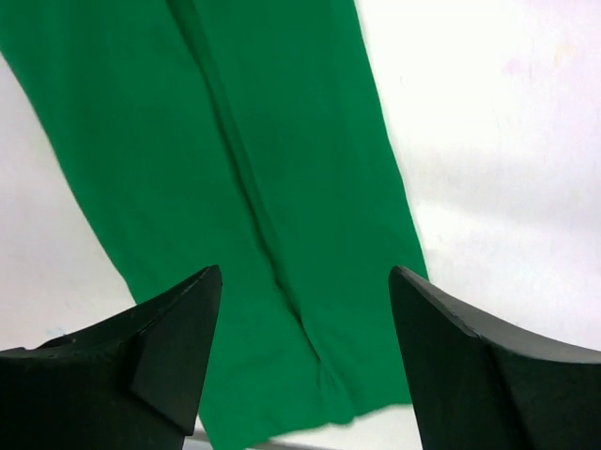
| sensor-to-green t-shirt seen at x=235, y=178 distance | 10 in |
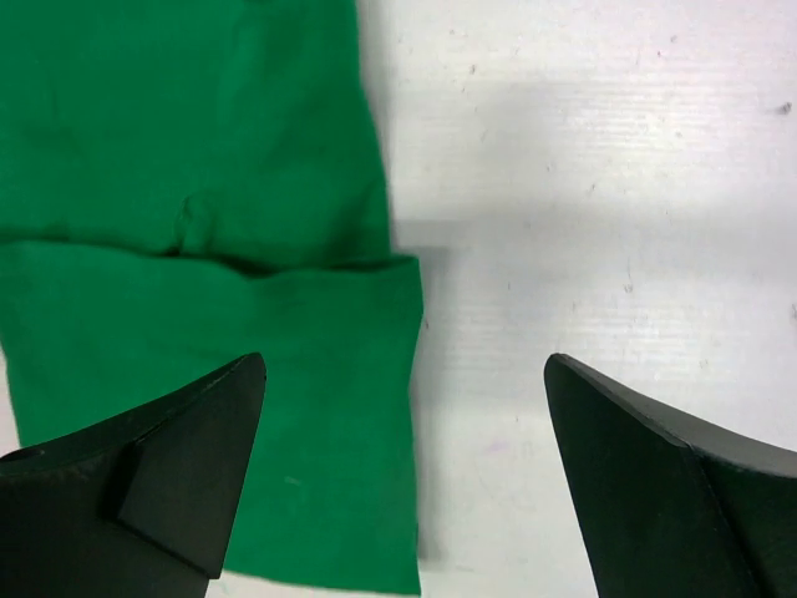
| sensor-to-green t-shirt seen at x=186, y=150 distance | 9 in |
